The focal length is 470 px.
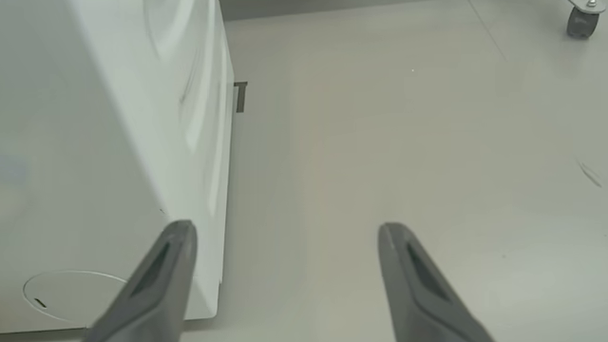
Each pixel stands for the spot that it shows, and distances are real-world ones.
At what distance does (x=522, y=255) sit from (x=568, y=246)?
0.051 m

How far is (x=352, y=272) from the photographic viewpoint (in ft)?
1.650

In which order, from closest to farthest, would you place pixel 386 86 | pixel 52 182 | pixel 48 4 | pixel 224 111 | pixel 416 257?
pixel 416 257 → pixel 48 4 → pixel 52 182 → pixel 224 111 → pixel 386 86

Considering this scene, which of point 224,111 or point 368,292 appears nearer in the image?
point 368,292

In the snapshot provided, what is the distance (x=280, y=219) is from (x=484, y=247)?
224mm

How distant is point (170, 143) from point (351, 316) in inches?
10.03

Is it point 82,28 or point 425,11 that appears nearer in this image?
point 82,28

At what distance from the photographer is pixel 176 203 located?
333mm

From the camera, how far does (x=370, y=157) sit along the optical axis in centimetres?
62.3

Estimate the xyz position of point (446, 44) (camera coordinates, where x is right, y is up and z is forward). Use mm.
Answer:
(229, 206, 798)

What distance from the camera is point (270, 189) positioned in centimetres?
59.1

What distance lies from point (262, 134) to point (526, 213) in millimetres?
343

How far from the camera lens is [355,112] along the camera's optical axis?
688mm

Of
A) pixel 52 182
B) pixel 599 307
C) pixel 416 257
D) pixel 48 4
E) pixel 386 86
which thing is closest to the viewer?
pixel 416 257

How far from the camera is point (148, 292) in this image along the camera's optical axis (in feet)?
0.261

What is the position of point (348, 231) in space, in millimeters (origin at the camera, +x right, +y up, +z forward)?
(48, -68, 540)

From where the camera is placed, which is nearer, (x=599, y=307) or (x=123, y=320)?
(x=123, y=320)

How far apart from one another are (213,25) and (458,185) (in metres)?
0.348

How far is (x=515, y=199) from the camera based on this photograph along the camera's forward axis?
22.17 inches

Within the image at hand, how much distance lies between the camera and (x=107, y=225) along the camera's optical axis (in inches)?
12.46

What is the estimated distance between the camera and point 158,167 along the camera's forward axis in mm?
299

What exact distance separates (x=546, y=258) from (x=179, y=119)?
0.397m

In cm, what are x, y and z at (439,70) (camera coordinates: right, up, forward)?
(20.4, 15.3, 74.9)
